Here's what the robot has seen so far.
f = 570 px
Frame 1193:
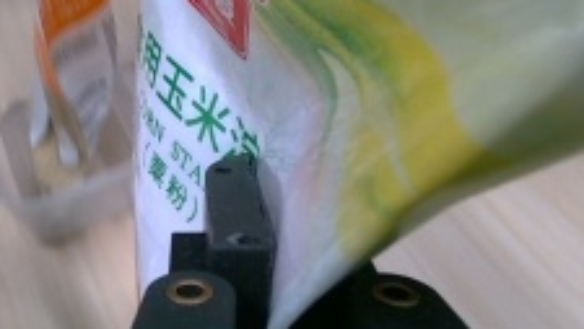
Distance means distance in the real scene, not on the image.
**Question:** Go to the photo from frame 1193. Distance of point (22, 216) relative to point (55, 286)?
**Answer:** About 0.046 m.

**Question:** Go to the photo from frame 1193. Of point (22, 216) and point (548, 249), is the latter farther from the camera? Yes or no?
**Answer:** Yes.

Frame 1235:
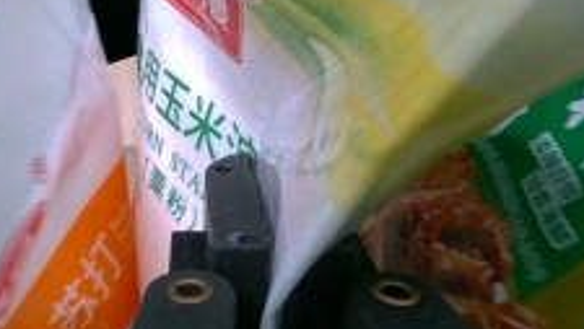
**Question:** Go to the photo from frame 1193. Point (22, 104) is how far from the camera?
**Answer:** About 0.367 m.

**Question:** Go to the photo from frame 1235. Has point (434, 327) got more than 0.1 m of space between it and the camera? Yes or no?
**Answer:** No.

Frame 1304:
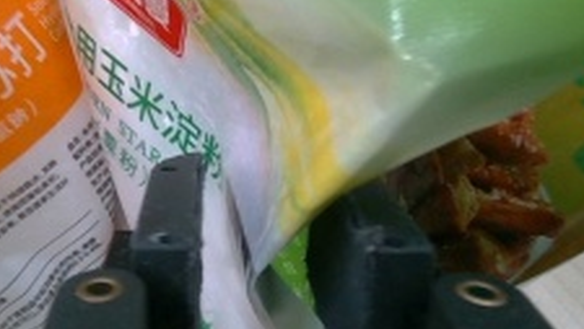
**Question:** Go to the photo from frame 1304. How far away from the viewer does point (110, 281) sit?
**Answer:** About 0.068 m.

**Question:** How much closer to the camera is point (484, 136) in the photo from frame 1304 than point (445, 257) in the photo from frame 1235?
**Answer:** 0.042 m.

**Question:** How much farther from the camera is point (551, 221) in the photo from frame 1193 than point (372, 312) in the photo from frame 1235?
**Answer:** 0.278 m.

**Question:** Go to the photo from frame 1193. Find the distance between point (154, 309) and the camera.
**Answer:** About 0.065 m.

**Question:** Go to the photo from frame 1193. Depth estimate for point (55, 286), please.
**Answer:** About 0.299 m.

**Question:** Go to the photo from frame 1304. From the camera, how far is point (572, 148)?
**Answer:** About 0.136 m.

